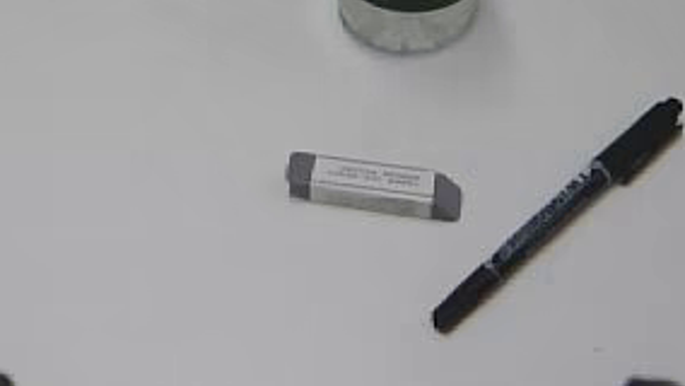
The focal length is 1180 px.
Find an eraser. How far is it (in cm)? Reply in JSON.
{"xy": [399, 189], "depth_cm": 43.3}
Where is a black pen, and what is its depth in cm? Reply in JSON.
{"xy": [625, 158], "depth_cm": 44.4}
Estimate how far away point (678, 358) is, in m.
0.40
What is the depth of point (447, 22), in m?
0.48
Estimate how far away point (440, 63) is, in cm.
48.9
